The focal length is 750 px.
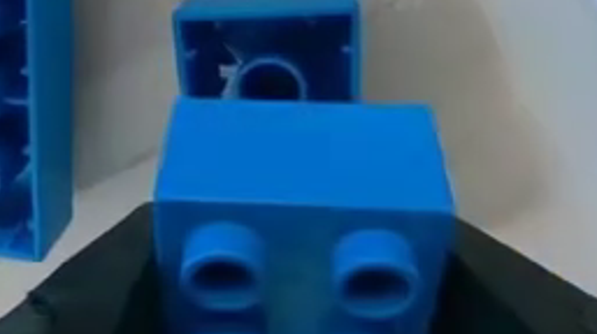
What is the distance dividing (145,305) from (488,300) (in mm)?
36

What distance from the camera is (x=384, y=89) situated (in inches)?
6.12

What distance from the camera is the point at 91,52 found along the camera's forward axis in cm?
15.6

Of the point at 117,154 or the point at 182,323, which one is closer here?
the point at 182,323

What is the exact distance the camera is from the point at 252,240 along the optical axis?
8.3 cm

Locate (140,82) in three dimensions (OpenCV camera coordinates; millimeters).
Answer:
(-34, -18, 158)

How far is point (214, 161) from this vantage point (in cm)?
8.7

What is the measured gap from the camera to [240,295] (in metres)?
0.09

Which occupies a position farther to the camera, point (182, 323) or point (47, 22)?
point (47, 22)

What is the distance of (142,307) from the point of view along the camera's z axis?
0.240ft

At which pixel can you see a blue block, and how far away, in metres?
[298, 279], 0.088 metres

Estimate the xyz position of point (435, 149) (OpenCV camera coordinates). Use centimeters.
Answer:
(1.6, -0.2, 9.2)

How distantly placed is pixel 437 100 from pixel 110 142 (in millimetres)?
71

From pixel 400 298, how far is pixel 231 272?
19 mm

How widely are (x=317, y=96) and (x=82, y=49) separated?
5.5 cm

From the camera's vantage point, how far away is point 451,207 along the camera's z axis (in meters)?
0.08

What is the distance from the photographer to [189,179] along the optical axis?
84mm

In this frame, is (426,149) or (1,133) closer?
(426,149)
